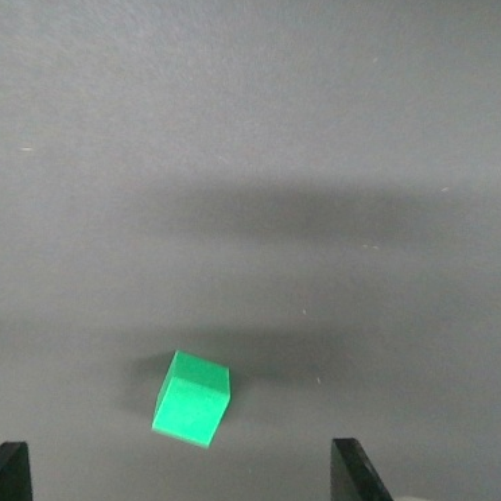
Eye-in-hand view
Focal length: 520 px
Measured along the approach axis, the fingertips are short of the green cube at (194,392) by 11.8 cm.
